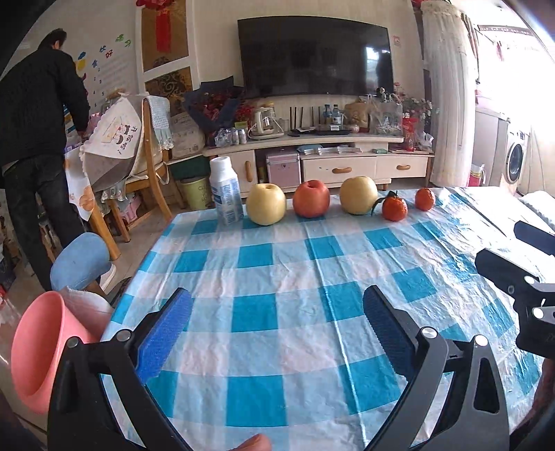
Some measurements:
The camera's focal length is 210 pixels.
A robot computes the horizontal offset from the white bottle at (226, 190) to the red apple at (311, 198) in image pixels, with x increasing rightward. Is that offset negative or positive?
Answer:
positive
To drag a cursor across this photo from the white bottle at (226, 190) to the red apple at (311, 198), which way would you move the mouse, right or left?
Answer:
right
